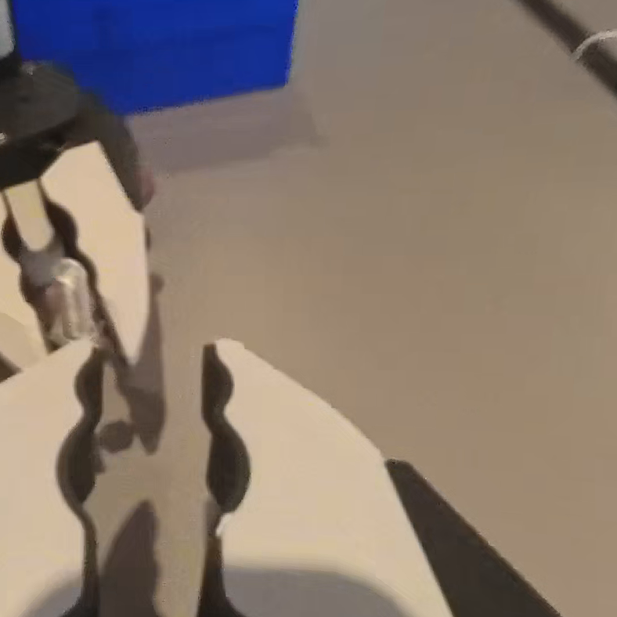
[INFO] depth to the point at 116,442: 28.8 cm
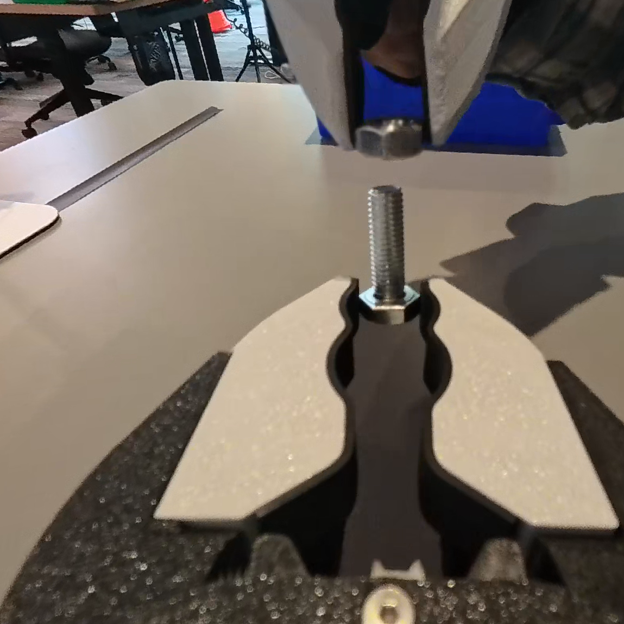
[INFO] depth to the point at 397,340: 25.9 cm
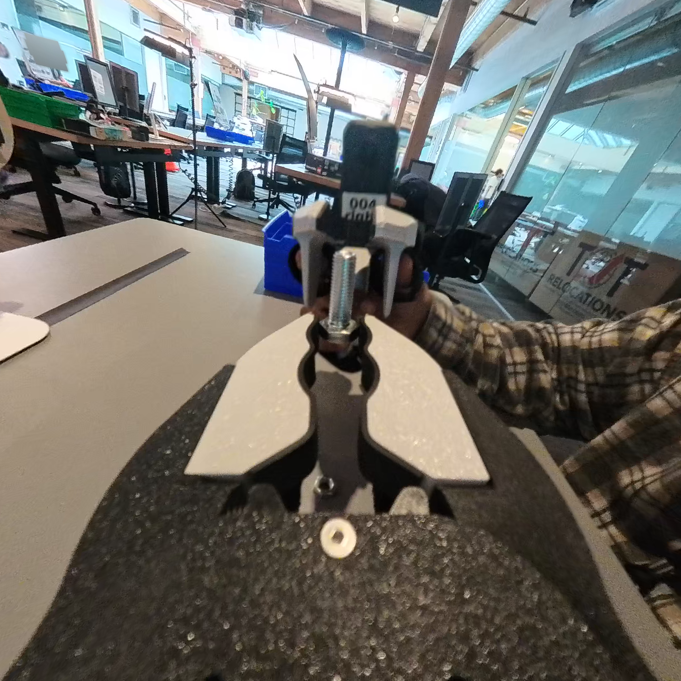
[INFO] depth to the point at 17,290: 35.1 cm
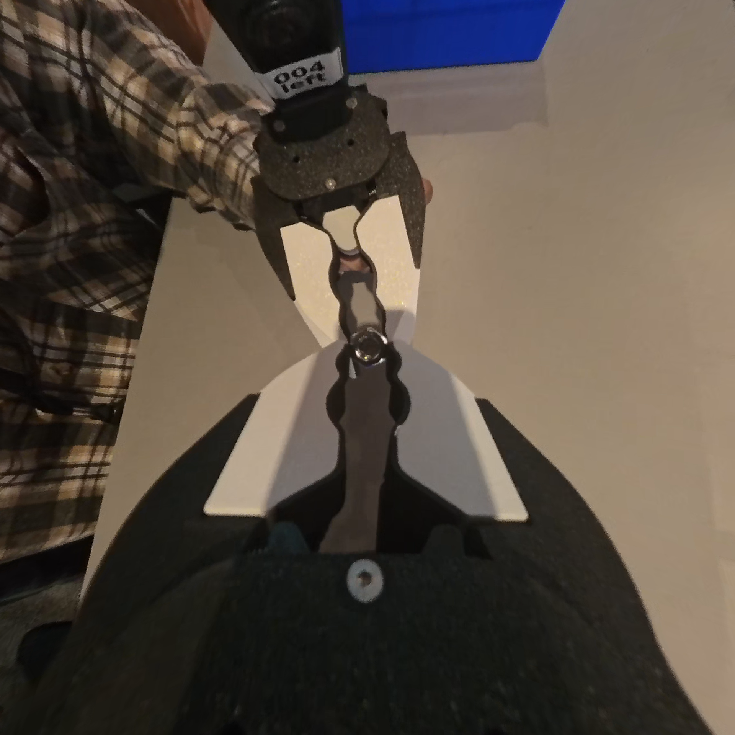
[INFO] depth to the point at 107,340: 29.0 cm
